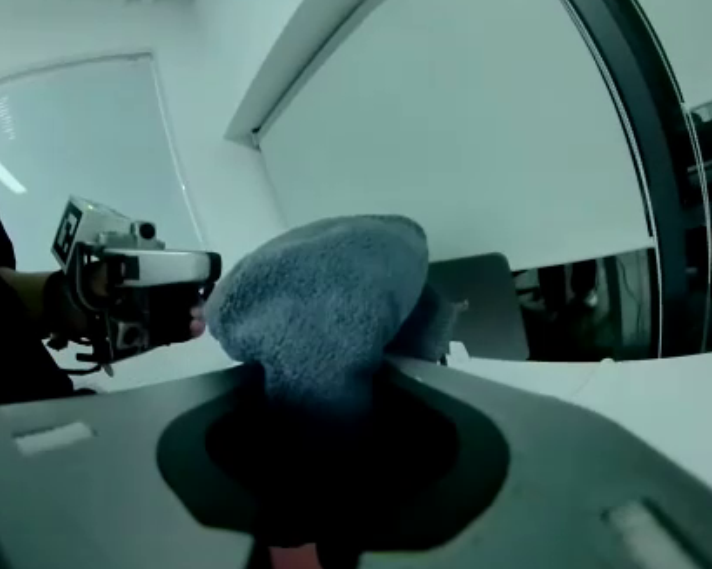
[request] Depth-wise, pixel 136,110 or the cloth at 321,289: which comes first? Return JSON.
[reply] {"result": "cloth at 321,289"}
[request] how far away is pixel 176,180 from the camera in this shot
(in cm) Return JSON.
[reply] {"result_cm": 99.1}
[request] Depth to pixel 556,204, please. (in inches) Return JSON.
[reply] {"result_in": 19.3}
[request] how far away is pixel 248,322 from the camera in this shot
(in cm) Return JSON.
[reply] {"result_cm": 9.8}
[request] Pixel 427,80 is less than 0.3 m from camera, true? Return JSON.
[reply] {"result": false}
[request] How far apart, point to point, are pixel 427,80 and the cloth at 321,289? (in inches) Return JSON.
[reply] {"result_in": 27.9}
